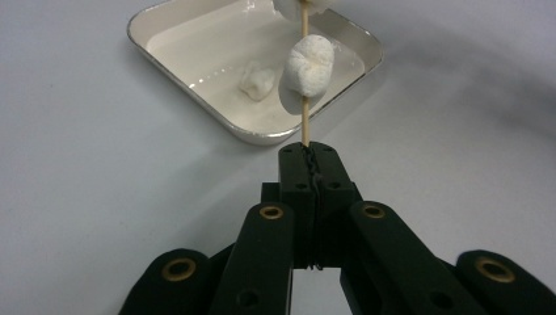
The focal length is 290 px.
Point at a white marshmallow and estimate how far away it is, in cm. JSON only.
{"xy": [257, 79], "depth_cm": 18.9}
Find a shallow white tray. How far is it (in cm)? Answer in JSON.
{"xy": [199, 36], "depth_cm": 22.9}
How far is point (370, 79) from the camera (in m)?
0.230
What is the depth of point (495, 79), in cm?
25.4
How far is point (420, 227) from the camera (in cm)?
16.4
